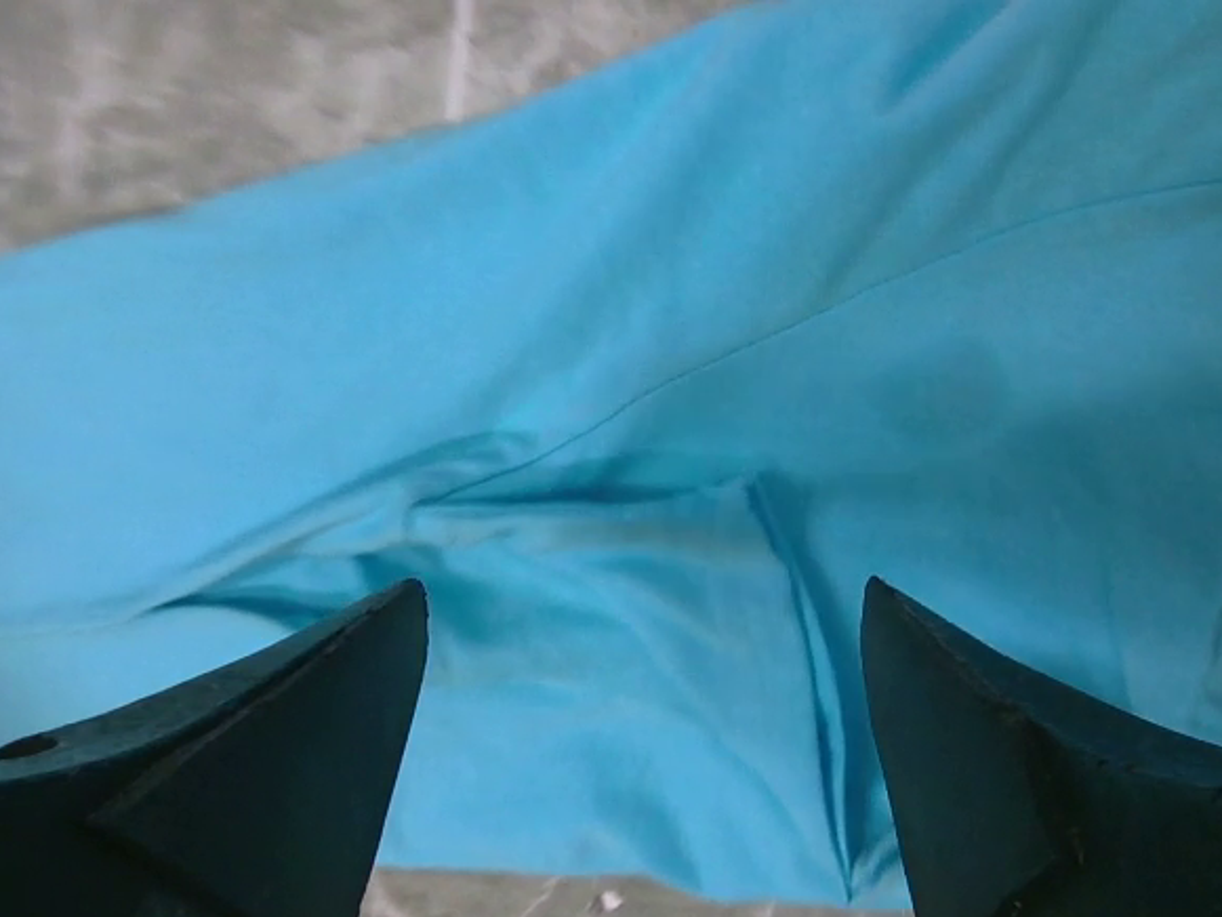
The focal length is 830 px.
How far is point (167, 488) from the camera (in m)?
0.25
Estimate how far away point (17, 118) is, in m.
0.22
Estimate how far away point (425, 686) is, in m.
0.24
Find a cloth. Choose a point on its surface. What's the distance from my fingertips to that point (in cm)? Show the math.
Where the fingertips would meet: at (639, 603), depth ≈ 14.9 cm
Cloth: at (926, 295), depth ≈ 17.1 cm
Forward = object depth − fingertip depth = 17.1 − 14.9 = 2.2 cm
Right of the fingertips ≈ 5.9 cm
Down from the fingertips ≈ -6.1 cm
Total distance = √(forward² + right² + down²) = √(2.2² + 5.9² + (-6.1)²) = 8.8 cm
